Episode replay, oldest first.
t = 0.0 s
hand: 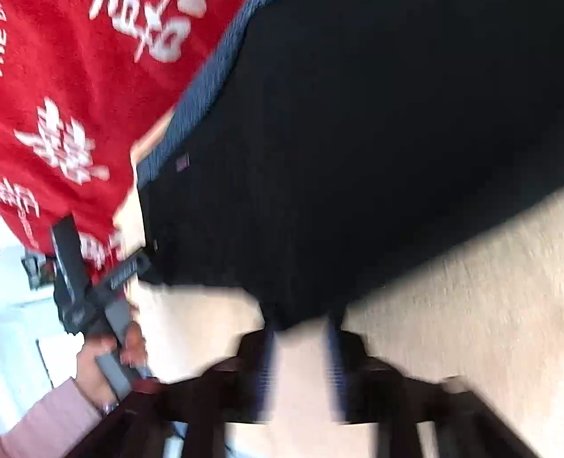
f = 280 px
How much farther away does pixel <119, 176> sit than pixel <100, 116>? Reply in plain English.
Something like 16.3 centimetres.

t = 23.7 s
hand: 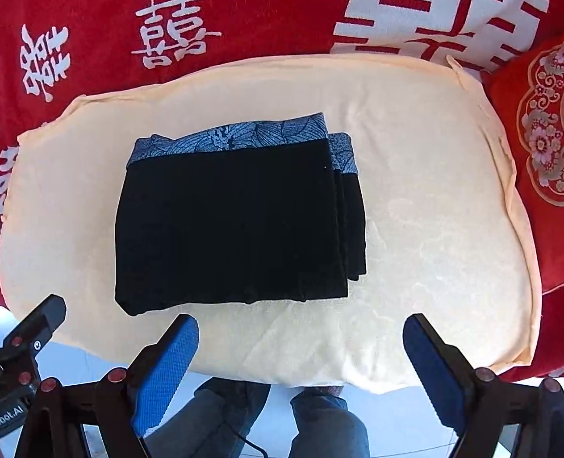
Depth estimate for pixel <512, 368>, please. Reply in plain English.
Around 25.5 centimetres.

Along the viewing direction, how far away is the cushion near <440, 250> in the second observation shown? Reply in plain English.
It's 29.6 centimetres away.

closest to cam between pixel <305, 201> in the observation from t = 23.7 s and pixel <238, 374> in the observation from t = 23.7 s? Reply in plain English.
Pixel <305, 201> in the observation from t = 23.7 s is closer.

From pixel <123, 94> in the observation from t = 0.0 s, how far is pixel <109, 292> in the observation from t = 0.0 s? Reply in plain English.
24.8 centimetres or so.

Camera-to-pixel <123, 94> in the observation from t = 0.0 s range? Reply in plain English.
Its depth is about 28.9 centimetres.

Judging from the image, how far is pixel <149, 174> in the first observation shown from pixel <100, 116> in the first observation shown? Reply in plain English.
About 14.1 centimetres, straight-line.

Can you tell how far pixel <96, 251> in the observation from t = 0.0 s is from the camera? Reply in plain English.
Estimated at 78.7 centimetres.

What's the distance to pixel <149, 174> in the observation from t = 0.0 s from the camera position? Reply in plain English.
Roughly 32.5 centimetres from the viewpoint.

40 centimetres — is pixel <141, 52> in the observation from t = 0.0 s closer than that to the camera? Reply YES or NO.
YES

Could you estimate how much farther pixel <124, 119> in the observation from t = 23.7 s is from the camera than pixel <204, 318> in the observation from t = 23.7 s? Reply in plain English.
Approximately 9.8 centimetres.

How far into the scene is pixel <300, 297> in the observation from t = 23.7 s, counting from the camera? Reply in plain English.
Close to 24.9 centimetres.

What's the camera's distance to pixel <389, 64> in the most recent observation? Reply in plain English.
Close to 35.4 centimetres.

